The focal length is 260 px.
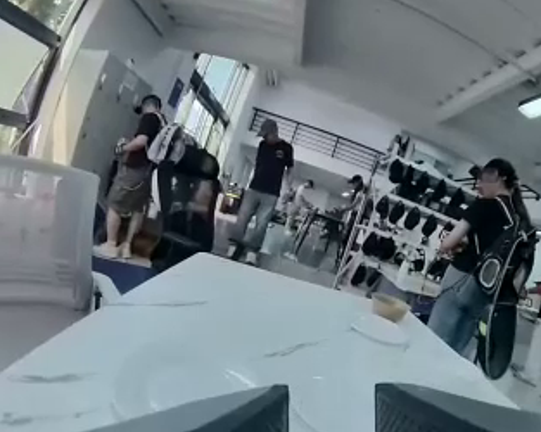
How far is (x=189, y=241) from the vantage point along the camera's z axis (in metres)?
1.308

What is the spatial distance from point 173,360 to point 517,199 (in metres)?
1.720

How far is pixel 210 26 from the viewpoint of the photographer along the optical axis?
10.458 feet

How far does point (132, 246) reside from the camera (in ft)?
9.280

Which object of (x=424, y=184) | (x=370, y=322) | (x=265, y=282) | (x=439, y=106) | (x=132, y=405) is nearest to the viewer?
(x=132, y=405)

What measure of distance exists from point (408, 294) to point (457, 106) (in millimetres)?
2450

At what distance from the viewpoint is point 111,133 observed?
2552 millimetres

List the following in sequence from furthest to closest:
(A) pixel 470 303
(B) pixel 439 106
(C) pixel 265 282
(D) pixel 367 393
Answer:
1. (B) pixel 439 106
2. (A) pixel 470 303
3. (C) pixel 265 282
4. (D) pixel 367 393

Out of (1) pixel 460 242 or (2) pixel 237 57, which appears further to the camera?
(2) pixel 237 57

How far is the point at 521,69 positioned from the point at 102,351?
9.530ft

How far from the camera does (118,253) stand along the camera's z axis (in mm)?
2592

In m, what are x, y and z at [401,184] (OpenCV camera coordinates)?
(1.426, -0.390, 2.652)

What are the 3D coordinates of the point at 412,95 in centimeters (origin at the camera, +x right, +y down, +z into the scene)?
(181.9, -169.5, 309.5)

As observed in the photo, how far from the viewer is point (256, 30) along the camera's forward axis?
3.018 metres

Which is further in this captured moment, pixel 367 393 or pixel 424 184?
pixel 424 184

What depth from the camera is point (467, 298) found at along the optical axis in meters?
1.070

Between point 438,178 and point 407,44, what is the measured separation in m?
1.483

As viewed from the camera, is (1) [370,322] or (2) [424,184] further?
(2) [424,184]

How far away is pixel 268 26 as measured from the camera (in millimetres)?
2883

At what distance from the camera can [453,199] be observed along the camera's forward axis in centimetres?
258.6

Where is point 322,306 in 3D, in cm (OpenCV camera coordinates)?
(12.2, 22.0, 59.7)

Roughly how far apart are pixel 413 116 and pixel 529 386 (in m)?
3.781

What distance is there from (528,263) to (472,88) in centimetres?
229.6
